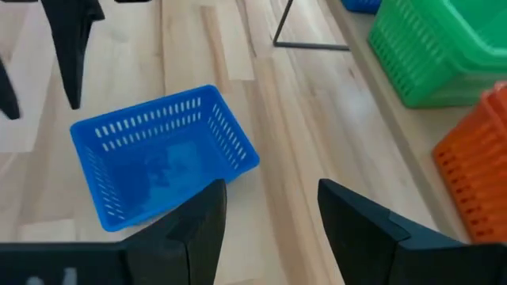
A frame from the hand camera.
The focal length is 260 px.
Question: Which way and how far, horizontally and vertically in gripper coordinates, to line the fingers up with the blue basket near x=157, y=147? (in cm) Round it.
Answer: 13 to the left; 6 down

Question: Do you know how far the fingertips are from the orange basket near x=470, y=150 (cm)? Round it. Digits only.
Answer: 15

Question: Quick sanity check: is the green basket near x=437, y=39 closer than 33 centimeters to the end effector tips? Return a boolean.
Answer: True

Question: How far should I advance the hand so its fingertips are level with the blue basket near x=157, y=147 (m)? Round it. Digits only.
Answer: 0.19

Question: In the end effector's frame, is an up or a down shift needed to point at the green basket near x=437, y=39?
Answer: up

